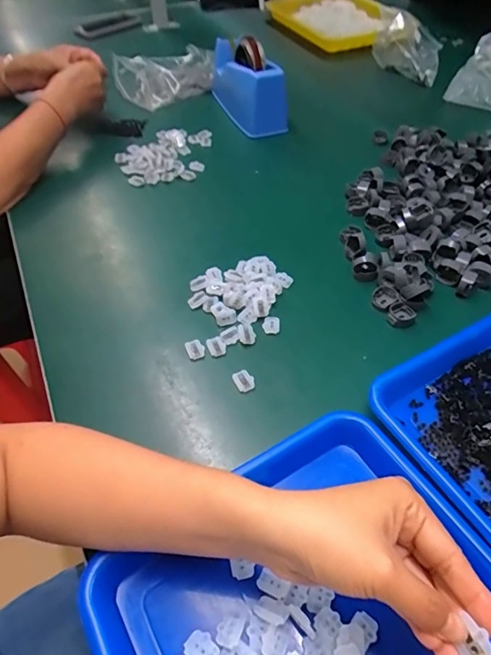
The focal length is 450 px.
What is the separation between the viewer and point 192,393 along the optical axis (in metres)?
0.416

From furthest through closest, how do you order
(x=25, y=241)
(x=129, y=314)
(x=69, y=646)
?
1. (x=25, y=241)
2. (x=129, y=314)
3. (x=69, y=646)

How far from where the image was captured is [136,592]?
307mm

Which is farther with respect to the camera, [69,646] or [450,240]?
[450,240]

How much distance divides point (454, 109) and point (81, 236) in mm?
668

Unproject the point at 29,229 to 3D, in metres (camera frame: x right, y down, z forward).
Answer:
(-0.278, -0.126, 0.575)

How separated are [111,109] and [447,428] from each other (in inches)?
27.10

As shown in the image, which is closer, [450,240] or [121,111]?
[450,240]

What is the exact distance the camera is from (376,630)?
0.290 meters

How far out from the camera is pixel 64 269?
1.735 ft

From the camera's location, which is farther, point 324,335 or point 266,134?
point 266,134

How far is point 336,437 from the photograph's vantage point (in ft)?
1.214

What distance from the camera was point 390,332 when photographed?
0.472 metres

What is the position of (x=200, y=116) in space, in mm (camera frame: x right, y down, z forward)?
(-76, -361, 764)

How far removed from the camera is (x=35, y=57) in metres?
0.764

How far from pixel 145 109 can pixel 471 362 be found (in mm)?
654

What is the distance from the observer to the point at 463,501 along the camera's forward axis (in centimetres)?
34.6

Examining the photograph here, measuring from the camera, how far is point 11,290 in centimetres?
66.0

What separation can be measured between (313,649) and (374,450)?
150mm

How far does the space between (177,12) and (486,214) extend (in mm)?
953

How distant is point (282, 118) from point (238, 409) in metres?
0.513

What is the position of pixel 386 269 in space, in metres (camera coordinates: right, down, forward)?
(0.157, -0.065, 0.497)

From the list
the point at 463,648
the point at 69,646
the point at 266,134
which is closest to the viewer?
the point at 463,648
